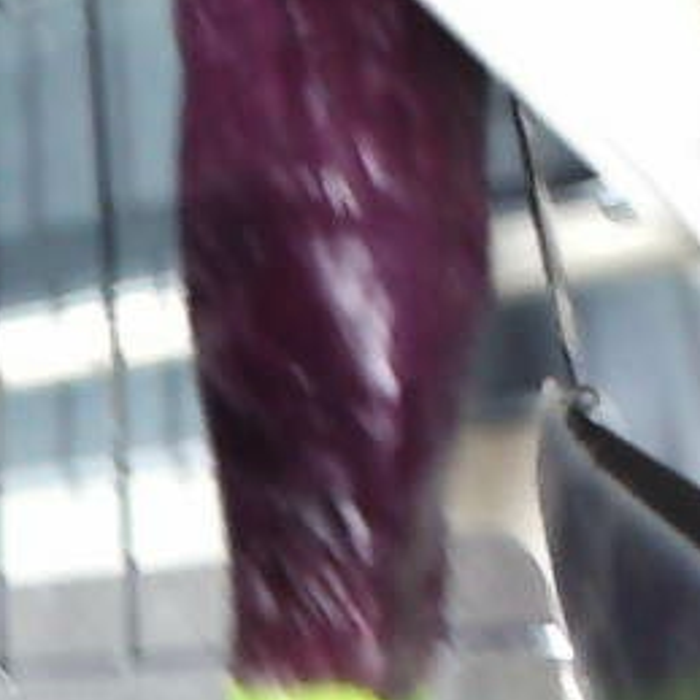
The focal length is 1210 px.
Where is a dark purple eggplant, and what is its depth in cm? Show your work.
Pixel: (331, 174)
Edges: (183, 233), (485, 208)
Apparent size = sqrt((485 - 183)^2 + (233 - 208)^2) = 303 px
Real size: about 3.4 cm
Depth = focal length * real size / apparent size = 1210 * 3.4 / 303 = 13.6 cm
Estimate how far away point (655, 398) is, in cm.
17.9
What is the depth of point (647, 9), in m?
0.087
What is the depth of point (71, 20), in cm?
26.4
